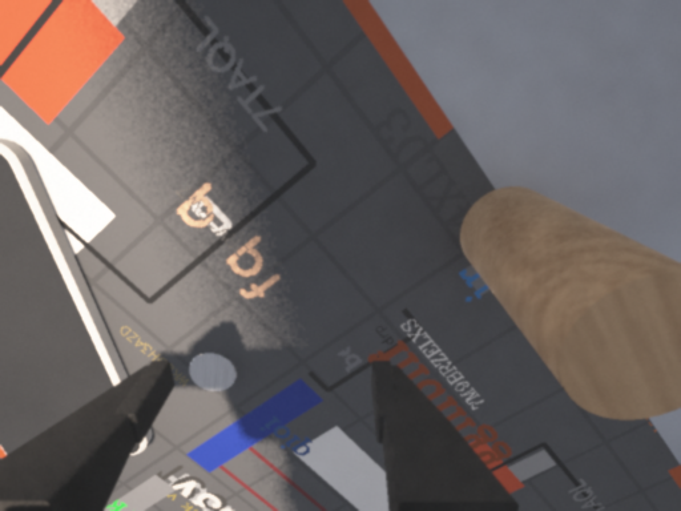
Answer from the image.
The phone at column 44, row 314 lies at roughly 0.149m from the camera.
Measured point to point, the coin at column 213, row 370 and the cylinder at column 583, row 300 are 0.142m apart.
The segment joining the point at column 140, row 486 and the point at column 367, row 359 has a length of 0.138m.
From the viewpoint of this photo, the coin at column 213, row 370 is 0.165m away.
Relative to the camera, the cylinder at column 583, row 300 sits at a depth of 0.073m.
Along the viewing axis, the point at column 140, row 486 lies beyond the point at column 367, row 359 by 0.032m.
